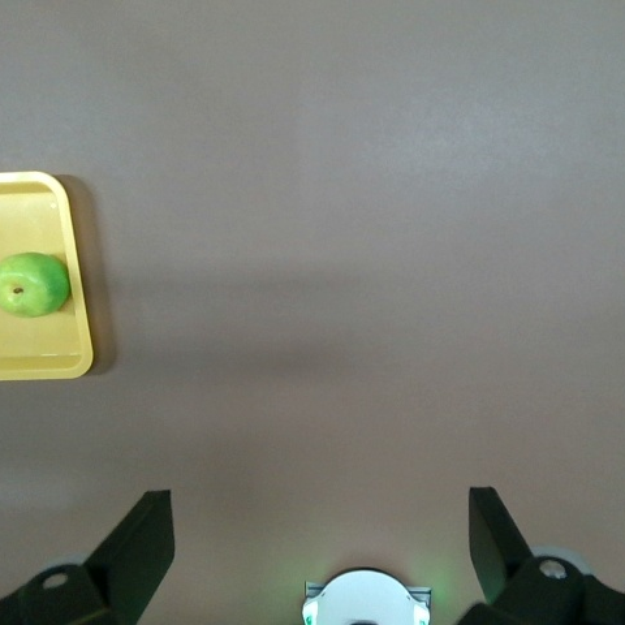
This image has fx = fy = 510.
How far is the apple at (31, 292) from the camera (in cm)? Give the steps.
Physical size ≈ 7.8 cm
Edge pixels: (31, 253), (31, 317)
Apparent size = 317 - 253 = 64 px
Distance = focal length × physical size / apparent size = 510 × 7.8 / 64 = 62.2 cm
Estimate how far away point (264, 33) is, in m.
0.58
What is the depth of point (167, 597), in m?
0.78
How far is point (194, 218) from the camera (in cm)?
63.5
